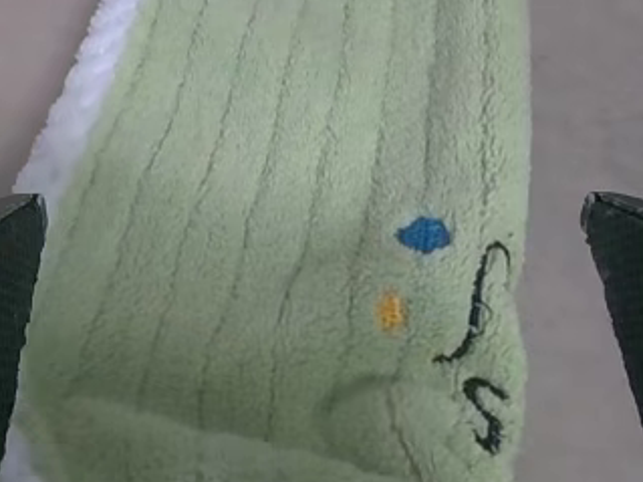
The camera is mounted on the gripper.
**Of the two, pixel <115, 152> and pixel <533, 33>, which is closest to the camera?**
pixel <115, 152>

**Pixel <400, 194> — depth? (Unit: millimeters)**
176 mm

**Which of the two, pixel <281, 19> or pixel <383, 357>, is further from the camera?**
pixel <281, 19>

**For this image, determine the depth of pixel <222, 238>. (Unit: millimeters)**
166 mm

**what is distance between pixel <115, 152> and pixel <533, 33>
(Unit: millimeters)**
122 mm

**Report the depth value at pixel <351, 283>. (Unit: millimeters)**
164 mm

